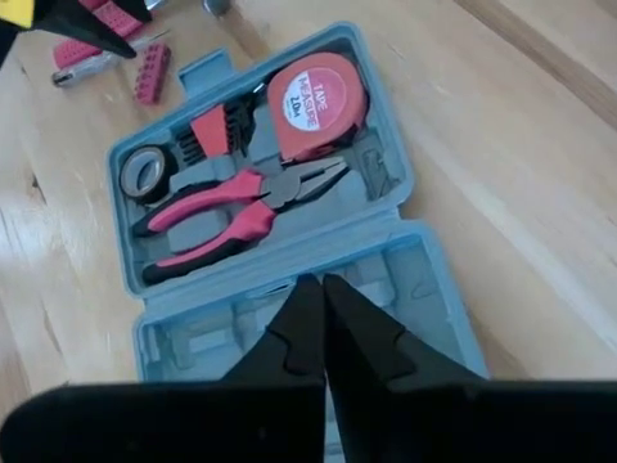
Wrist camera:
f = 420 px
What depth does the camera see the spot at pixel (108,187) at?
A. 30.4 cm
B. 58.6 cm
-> A
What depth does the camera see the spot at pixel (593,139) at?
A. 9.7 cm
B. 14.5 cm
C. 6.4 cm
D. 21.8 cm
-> D
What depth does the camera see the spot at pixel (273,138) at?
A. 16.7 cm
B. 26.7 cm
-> B
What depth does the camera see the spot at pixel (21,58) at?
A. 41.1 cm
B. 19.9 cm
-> A
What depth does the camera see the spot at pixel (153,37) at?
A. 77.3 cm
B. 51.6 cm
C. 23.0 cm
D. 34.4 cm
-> D
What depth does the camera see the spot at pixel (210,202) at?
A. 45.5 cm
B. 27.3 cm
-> B
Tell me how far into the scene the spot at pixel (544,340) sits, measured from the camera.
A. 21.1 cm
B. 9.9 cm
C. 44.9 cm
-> A
